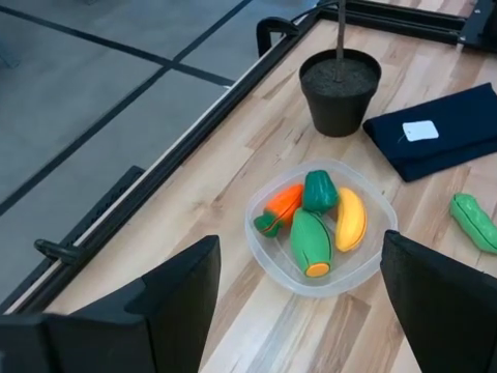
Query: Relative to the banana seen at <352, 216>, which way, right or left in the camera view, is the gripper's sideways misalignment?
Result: Left.
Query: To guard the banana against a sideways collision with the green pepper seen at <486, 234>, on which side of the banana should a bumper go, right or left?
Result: Right.
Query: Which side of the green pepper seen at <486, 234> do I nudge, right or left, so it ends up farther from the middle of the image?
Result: Left.
